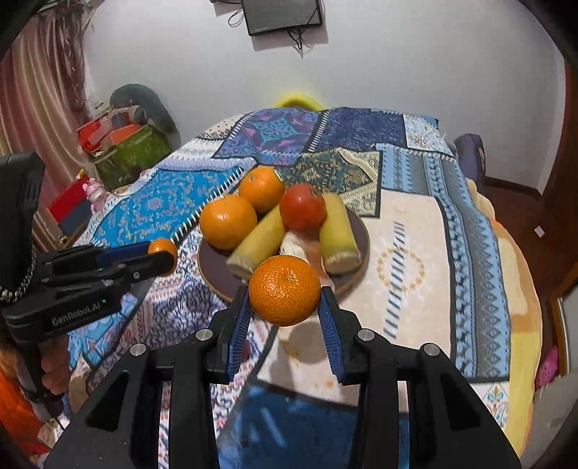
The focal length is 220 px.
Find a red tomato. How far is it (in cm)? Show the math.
Position in the image: (302, 204)
Endpoints: (298, 184), (306, 229)
Span in pixels = sqrt((306 - 298)^2 + (229 - 184)^2) = 46 px
Physical span: about 4.8 cm
Depth = focal length * physical span / span in pixels = 220 * 4.8 / 46 = 23.0 cm
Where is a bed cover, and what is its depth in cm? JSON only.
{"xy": [448, 279], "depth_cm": 18.7}
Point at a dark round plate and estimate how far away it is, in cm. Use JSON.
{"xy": [213, 269], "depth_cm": 23.1}
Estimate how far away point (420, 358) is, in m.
0.061
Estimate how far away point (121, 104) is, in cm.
106.2
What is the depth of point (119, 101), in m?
1.054
